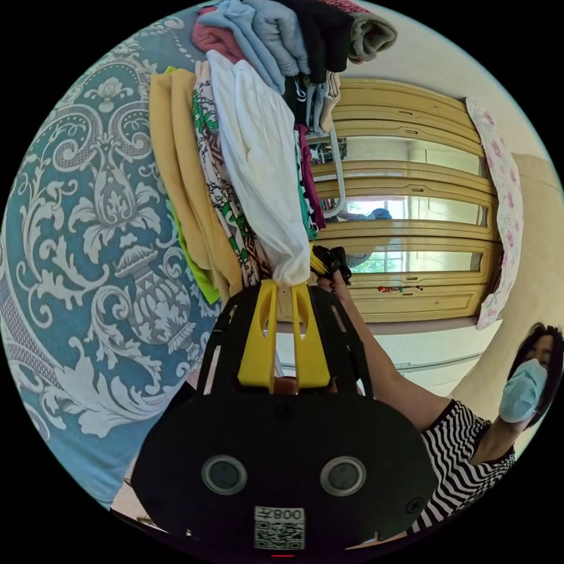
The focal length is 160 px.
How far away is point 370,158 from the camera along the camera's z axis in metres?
0.769

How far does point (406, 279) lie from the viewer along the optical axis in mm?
1084

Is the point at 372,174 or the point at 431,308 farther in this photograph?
the point at 431,308

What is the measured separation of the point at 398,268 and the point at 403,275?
0.243 feet

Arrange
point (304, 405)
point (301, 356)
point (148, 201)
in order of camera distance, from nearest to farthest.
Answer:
point (304, 405)
point (301, 356)
point (148, 201)

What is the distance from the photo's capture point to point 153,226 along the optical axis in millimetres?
127

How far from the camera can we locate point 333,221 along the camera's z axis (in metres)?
1.096

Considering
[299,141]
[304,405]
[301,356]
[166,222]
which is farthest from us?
[299,141]

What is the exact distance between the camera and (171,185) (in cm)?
12.1

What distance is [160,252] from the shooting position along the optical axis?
0.138 m

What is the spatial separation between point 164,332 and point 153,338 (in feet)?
0.049

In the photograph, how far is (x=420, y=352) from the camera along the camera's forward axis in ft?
4.204

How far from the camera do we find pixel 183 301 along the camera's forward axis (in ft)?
0.541

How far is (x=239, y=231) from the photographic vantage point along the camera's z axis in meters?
0.163

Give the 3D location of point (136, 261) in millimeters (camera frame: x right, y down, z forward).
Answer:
(-133, -23, 112)

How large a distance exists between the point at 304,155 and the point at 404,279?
115.9 centimetres

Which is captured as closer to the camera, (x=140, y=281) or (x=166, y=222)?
(x=140, y=281)

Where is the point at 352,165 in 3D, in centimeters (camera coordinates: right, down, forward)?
(43.1, -76.0, 81.6)

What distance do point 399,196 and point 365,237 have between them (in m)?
0.392

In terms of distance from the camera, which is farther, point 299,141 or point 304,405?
point 299,141

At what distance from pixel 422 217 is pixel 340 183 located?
0.669 metres

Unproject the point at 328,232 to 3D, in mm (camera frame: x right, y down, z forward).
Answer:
(317, -386, 1110)

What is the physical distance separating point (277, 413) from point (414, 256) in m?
1.391
